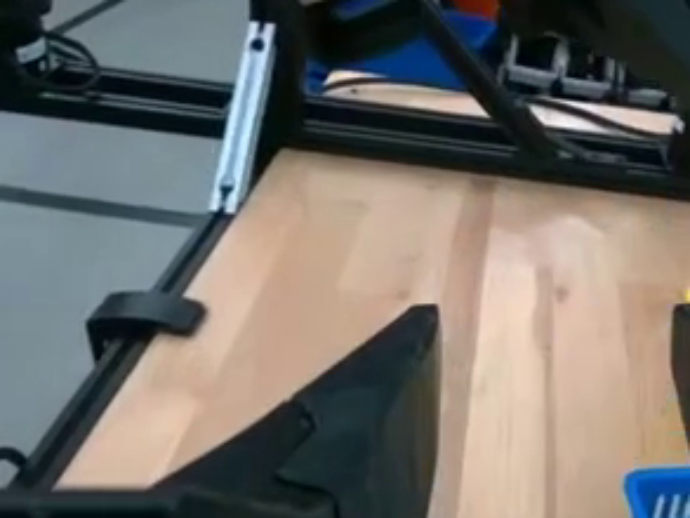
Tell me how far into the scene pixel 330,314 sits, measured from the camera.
48.2 centimeters from the camera.
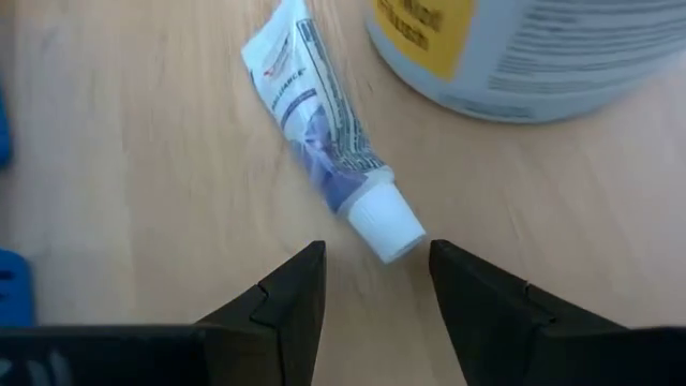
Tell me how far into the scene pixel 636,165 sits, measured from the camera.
11.1 centimeters from the camera.
